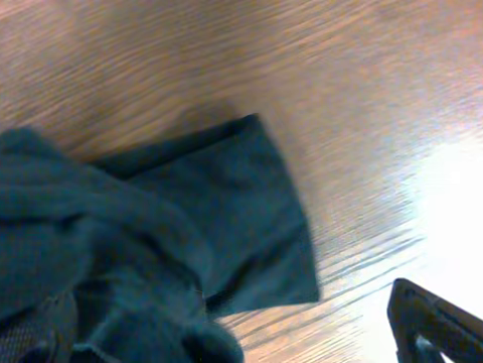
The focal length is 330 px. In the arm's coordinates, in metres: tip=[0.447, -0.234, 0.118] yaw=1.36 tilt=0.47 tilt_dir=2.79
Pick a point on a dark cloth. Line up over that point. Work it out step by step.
Dark cloth: at (161, 230)
Spot straight below the gripper: (221, 240)
Gap right in the picture ≈ -0.034 m
Gap up in the picture ≈ 0.007 m
Picture right, in the arm's axes = (cos(yaw), sin(yaw)) = (cos(1.36), sin(1.36)) = (0.209, 0.978)
Picture up, in the arm's axes = (-sin(yaw), cos(yaw)) = (-0.978, 0.209)
Move = gap right × picture right + gap up × picture up = -0.034 × (0.209, 0.978) + 0.007 × (-0.978, 0.209) = (-0.014, -0.032) m
Goal = tip + move = (0.447, -0.234) + (-0.014, -0.032) = (0.433, -0.266) m
Length of the move = √((-0.014)² + (-0.032)²) = 0.035 m
Lined up already (within 0.02 m)? 0.035 ≥ 0.02, so no
